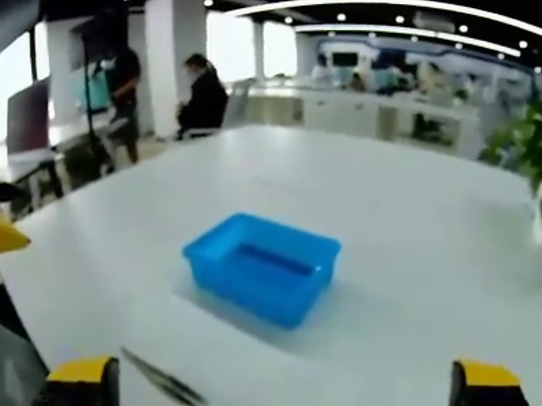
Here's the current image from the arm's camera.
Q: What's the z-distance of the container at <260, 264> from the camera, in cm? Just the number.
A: 40.2
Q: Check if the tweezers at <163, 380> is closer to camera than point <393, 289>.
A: yep
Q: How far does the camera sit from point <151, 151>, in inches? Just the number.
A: 143.2
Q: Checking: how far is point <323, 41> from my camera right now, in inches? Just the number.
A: 220.6
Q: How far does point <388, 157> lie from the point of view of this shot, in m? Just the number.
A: 0.863
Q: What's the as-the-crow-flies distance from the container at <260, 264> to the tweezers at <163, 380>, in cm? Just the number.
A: 21.2
